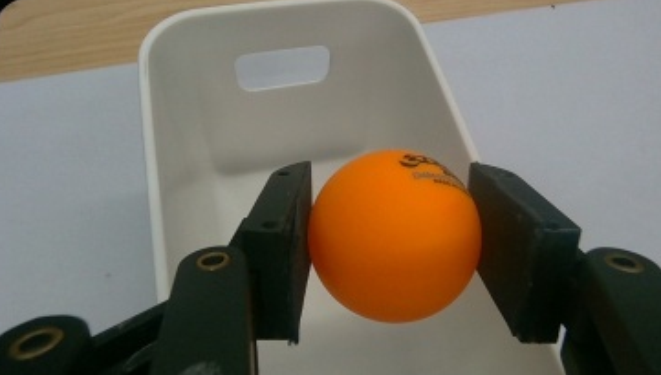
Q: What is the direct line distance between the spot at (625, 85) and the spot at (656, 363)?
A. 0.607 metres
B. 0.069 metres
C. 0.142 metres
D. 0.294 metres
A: D.
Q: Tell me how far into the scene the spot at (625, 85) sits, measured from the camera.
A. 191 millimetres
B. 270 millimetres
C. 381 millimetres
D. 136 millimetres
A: B.
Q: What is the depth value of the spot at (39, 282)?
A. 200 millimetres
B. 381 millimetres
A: A.
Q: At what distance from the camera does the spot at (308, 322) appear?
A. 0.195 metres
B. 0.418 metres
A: A.
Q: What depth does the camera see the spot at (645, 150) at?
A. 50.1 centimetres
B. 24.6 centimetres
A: B.
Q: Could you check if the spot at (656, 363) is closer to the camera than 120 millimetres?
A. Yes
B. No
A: A.
